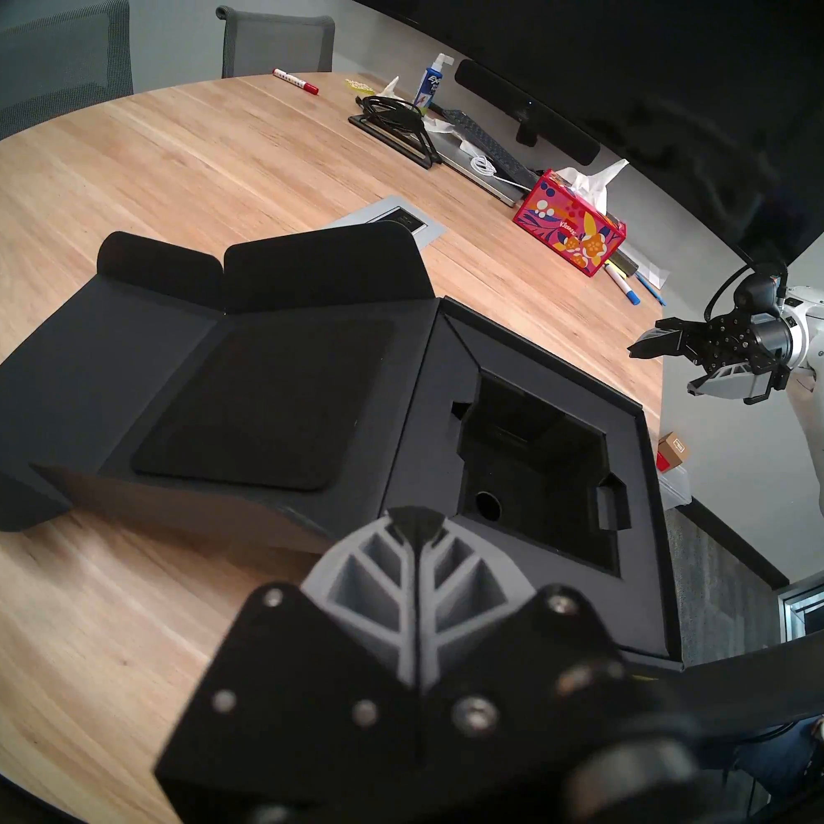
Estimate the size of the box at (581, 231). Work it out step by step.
Real size ~ 22.2 cm
Endpoints: (529, 193), (611, 253)
Size in pixels = sqrt((611 - 529)**2 + (253 - 193)**2) = 102 px
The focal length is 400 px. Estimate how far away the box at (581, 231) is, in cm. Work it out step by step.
Distance from the camera = focal length * real size / size in pixels = 400 * 22.2 / 102 = 87.1 cm
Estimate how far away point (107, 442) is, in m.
0.274
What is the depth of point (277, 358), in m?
0.294
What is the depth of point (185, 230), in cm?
45.3
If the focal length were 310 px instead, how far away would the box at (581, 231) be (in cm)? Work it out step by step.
Distance from the camera = focal length * real size / size in pixels = 310 * 22.2 / 102 = 67.5 cm
